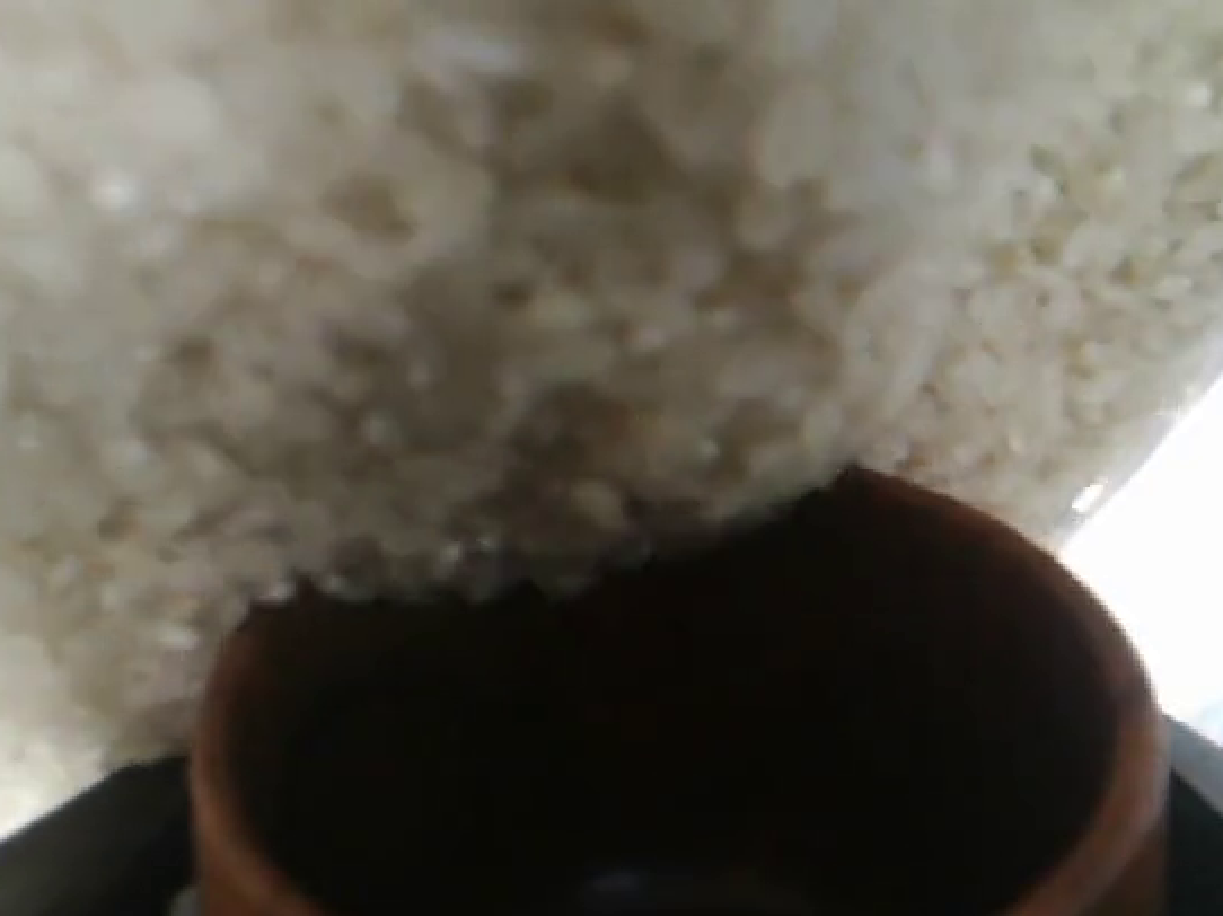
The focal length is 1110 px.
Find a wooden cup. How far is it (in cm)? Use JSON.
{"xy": [795, 806], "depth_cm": 11.8}
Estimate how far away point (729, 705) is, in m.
0.113
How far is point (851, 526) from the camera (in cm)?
10.3
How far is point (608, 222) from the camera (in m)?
0.063
